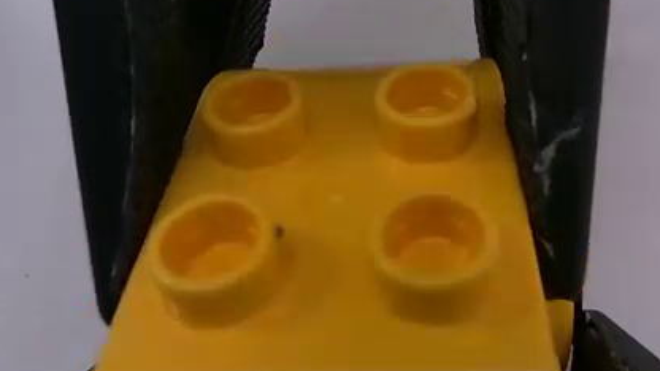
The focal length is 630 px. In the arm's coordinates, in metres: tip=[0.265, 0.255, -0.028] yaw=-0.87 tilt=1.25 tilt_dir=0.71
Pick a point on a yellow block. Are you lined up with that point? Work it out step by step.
Yellow block: pixel (330, 330)
Going straight down, the gripper lands at: (380, 351)
Error right in the image ≈ -0.002 m
Error up in the image ≈ -0.021 m (as if seen from straight overhead; perspective puts the point's pixel above the landing spot)
Image right, in the arm's axes = (cos(yaw), sin(yaw)) = (cos(-0.87), sin(-0.87)) = (0.645, -0.764)
Image up, in the arm's axes = (-sin(yaw), cos(yaw)) = (0.764, 0.645)
Move = error right × image right + error up × image up = -0.002 × (0.645, -0.764) + (-0.021) × (0.764, 0.645) = (-0.017, -0.012) m
Goal = tip + move = (0.265, 0.255) + (-0.017, -0.012) = (0.248, 0.243) m
Length of the move = √((-0.017)² + (-0.012)²) = 0.021 m
Lined up (within 0.02 m)? 0.021 ≥ 0.02, so no
